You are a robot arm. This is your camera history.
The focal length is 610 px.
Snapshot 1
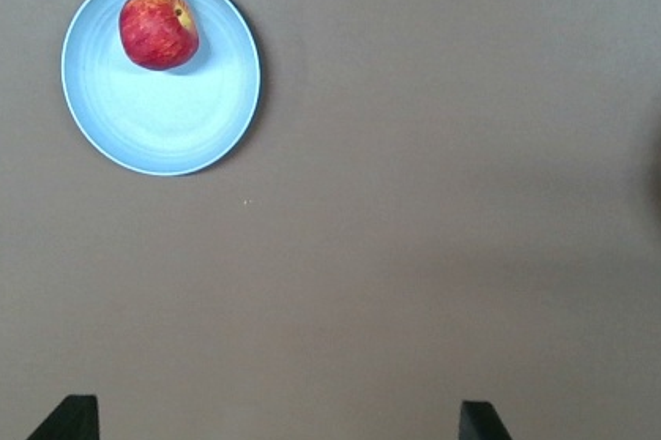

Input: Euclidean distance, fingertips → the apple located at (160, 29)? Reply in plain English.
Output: The separation between the fingertips and the apple located at (160, 29) measures 423 mm.
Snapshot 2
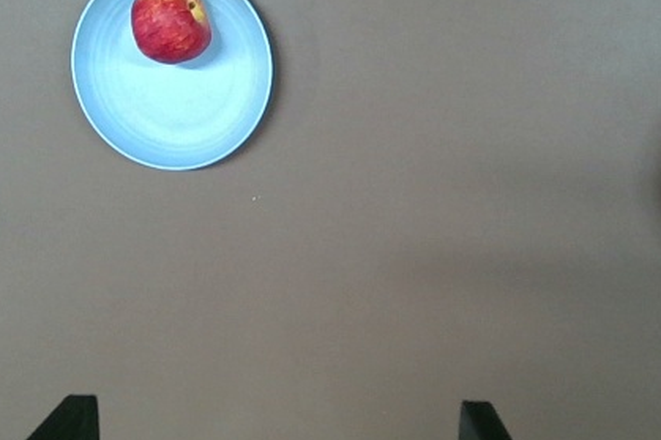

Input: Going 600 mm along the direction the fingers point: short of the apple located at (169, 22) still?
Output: No
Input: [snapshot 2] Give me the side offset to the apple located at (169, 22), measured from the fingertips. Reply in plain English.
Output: The arm's lateral step to align the jaws with the apple located at (169, 22) is 114 mm to the left.
